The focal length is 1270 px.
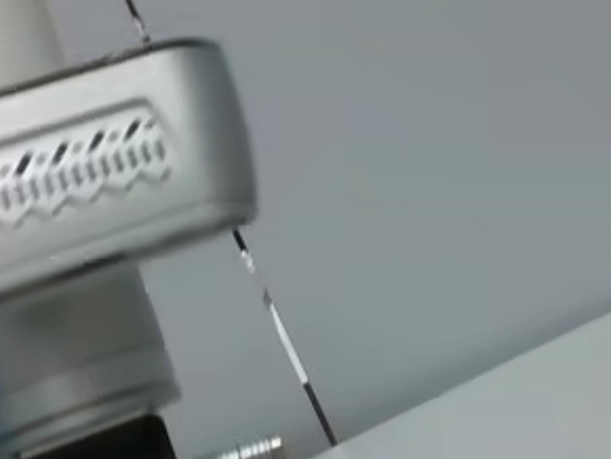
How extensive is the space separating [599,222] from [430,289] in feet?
0.379

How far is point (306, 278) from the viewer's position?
2.585 ft

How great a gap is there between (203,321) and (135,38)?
0.175m

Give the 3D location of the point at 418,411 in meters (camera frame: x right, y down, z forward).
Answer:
(0.070, 0.113, 0.784)

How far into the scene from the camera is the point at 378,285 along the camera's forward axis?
79.5cm

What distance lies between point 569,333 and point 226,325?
216 millimetres

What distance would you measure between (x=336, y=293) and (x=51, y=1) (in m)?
0.242

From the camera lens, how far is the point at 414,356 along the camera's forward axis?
0.808 meters

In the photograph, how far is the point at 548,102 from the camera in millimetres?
778

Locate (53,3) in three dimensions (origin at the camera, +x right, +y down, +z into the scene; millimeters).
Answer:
(-141, -128, 728)

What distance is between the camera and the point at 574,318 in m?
0.814

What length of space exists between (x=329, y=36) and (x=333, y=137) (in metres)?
0.061

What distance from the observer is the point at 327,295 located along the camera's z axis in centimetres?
79.2

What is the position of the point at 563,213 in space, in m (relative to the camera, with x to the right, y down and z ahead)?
(0.163, -0.010, 0.797)

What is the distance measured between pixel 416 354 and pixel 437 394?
3.1cm

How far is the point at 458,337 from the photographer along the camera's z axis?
809mm

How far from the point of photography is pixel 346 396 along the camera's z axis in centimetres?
81.0

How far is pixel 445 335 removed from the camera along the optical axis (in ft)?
2.650
